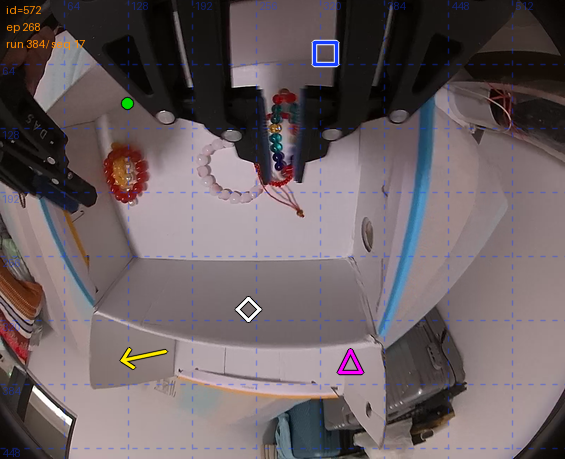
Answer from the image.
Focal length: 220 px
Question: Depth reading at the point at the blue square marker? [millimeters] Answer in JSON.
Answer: {"value_mm": 160}

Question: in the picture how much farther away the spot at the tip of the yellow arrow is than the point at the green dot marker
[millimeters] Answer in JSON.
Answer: {"value_mm": 39}

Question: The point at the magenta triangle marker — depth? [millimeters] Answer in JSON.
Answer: {"value_mm": 278}

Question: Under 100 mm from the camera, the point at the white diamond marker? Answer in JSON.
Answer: {"value": false}

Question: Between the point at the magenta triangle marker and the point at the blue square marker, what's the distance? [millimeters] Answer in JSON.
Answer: {"value_mm": 401}

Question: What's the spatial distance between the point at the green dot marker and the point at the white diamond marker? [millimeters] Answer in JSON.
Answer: {"value_mm": 277}

